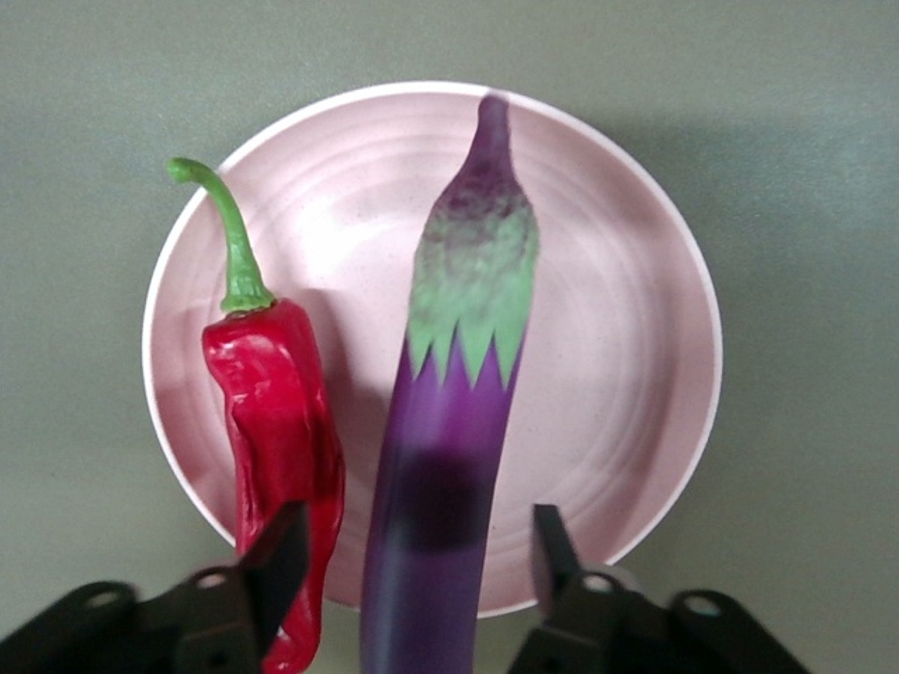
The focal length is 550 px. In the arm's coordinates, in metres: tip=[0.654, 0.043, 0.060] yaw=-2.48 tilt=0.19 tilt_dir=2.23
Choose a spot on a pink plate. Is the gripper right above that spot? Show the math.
Pink plate: pixel (618, 353)
Spot straight below the gripper: (419, 548)
Offset right in the picture ≈ 0.073 m
Offset up in the picture ≈ 0.045 m
Picture right, in the arm's axes = (cos(yaw), sin(yaw)) = (cos(-2.48), sin(-2.48)) = (-0.789, -0.614)
Picture up, in the arm's axes = (-sin(yaw), cos(yaw)) = (0.614, -0.789)
Move = offset right × picture right + offset up × picture up = 0.073 × (-0.789, -0.614) + 0.045 × (0.614, -0.789) = (-0.030, -0.080) m
New position = tip + move = (0.654, 0.043) + (-0.030, -0.080) = (0.624, -0.037) m
Distance to move = √((-0.030)² + (-0.080)²) = 0.085 m
Lined up (within 0.02 m)? 0.085 ≥ 0.02, so no
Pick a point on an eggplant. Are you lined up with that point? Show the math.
Eggplant: pixel (472, 323)
Spot straight below the gripper: (419, 548)
Offset right in the picture ≈ 0.016 m
Offset up in the picture ≈ 0.068 m
Picture right, in the arm's axes = (cos(yaw), sin(yaw)) = (cos(-2.48), sin(-2.48)) = (-0.789, -0.614)
Picture up, in the arm's axes = (-sin(yaw), cos(yaw)) = (0.614, -0.789)
Move = offset right × picture right + offset up × picture up = 0.016 × (-0.789, -0.614) + 0.068 × (0.614, -0.789) = (0.029, -0.063) m
New position = tip + move = (0.654, 0.043) + (0.029, -0.063) = (0.683, -0.020) m
Distance to move = √(0.029² + (-0.063)²) = 0.069 m
Lined up (within 0.02 m)? 0.069 ≥ 0.02, so no
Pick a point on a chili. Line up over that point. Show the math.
Chili: pixel (274, 407)
Spot straight below the gripper: (419, 548)
Offset right in the picture ≈ -0.045 m
Offset up in the picture ≈ 0.039 m
Picture right, in the arm's axes = (cos(yaw), sin(yaw)) = (cos(-2.48), sin(-2.48)) = (-0.789, -0.614)
Picture up, in the arm's axes = (-sin(yaw), cos(yaw)) = (0.614, -0.789)
Move = offset right × picture right + offset up × picture up = -0.045 × (-0.789, -0.614) + 0.039 × (0.614, -0.789) = (0.059, -0.003) m
New position = tip + move = (0.654, 0.043) + (0.059, -0.003) = (0.713, 0.040) m
Distance to move = √(0.059² + (-0.003)²) = 0.059 m
Lined up before the move (within 0.02 m)? 0.059 ≥ 0.02, so no
